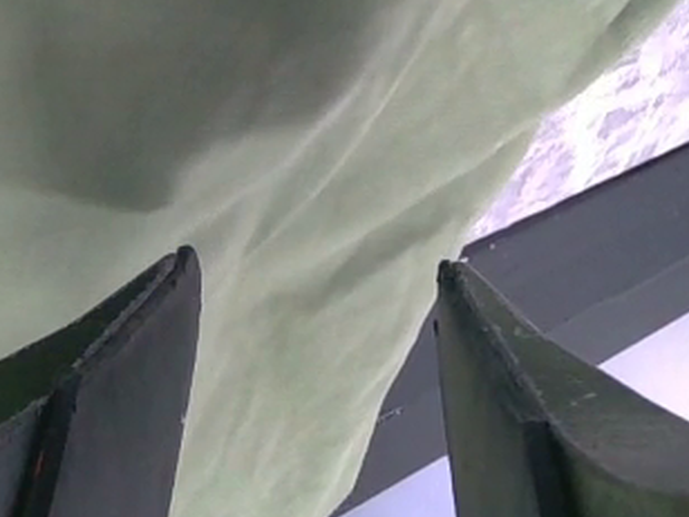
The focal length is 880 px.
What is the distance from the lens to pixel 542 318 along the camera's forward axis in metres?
0.349

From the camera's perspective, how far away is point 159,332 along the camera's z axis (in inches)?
4.82

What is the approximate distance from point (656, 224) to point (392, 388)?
0.426ft

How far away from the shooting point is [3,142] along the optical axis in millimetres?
162

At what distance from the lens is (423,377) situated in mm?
327

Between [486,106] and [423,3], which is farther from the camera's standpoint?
[486,106]

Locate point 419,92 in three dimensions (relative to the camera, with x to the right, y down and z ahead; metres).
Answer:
(0.018, -0.039, 0.203)

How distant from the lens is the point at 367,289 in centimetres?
23.9

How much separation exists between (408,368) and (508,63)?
0.454ft

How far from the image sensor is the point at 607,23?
212 millimetres

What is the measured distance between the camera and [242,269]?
212mm

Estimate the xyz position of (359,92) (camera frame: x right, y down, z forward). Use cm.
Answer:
(0.3, -3.6, 18.8)

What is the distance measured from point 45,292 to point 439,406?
20.0cm

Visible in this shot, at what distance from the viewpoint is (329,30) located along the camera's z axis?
17.1 cm

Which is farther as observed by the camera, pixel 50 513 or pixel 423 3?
pixel 423 3

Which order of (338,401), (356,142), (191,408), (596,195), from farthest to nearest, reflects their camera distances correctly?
1. (596,195)
2. (338,401)
3. (191,408)
4. (356,142)

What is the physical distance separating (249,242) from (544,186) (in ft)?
0.422

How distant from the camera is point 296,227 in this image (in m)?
0.214

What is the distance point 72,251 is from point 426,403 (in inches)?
7.57

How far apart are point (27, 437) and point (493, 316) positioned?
0.062m

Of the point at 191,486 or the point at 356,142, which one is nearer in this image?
the point at 356,142

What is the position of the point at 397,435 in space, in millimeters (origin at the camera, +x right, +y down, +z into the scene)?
(20, 67, 344)

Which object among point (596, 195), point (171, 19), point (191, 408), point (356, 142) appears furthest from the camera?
point (596, 195)
